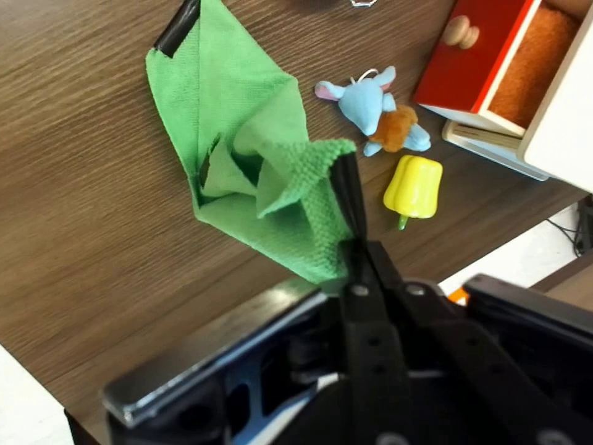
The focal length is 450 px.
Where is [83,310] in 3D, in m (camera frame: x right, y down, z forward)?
(-0.190, 0.079, 0.403)

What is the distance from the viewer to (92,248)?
384 millimetres

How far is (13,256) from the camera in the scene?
1.209ft

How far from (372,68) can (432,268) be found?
0.228m

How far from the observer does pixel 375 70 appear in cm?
39.3

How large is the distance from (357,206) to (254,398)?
3.43 inches

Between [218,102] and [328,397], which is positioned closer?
[328,397]

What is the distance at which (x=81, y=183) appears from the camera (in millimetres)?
363

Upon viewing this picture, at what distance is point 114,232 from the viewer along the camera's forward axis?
0.385m

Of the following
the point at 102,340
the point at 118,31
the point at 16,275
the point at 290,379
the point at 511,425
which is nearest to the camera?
the point at 511,425

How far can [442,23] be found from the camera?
1.317 ft

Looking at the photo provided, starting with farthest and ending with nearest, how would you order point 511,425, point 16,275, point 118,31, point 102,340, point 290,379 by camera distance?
1. point 102,340
2. point 16,275
3. point 118,31
4. point 290,379
5. point 511,425

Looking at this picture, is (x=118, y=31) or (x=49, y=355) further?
(x=49, y=355)

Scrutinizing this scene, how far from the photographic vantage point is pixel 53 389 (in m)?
0.421

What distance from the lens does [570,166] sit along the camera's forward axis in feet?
1.209

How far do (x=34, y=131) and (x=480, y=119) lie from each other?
34.5 centimetres

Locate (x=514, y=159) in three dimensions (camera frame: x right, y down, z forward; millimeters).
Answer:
(196, -57, 412)

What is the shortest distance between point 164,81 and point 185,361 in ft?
0.971

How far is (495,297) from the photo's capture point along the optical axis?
0.405ft

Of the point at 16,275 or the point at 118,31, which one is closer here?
the point at 118,31

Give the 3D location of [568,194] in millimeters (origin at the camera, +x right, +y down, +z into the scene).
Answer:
(309, -32, 519)

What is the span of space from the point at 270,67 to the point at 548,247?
157.5 cm

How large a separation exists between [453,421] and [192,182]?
0.322 metres
